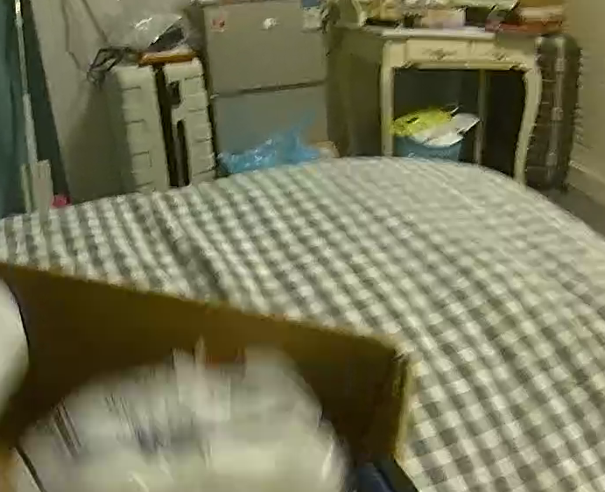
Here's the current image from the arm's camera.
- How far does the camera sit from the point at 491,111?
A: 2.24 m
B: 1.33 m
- A
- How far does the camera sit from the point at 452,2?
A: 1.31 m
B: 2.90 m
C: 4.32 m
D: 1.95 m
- D
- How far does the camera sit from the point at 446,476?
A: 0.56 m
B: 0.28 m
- B
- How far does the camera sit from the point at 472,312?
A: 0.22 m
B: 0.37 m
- B
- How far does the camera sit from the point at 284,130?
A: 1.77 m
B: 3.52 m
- A
